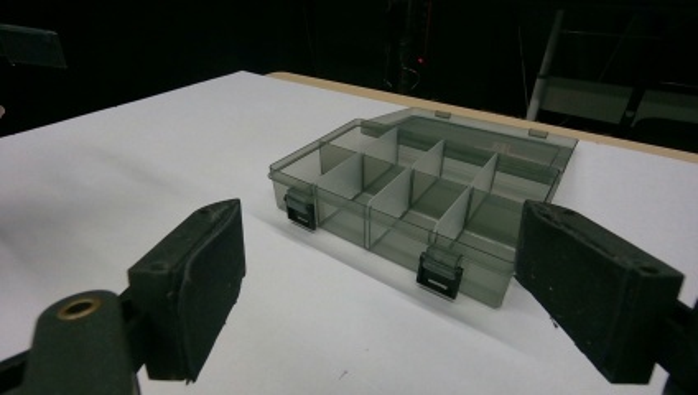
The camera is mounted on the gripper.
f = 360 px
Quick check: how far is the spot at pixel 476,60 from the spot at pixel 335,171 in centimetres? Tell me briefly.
Approximately 162.0 centimeters.

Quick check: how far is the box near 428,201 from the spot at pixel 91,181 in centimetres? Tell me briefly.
Approximately 32.9 centimeters.

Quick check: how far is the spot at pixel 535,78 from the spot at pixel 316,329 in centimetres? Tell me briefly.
Approximately 168.9 centimeters.

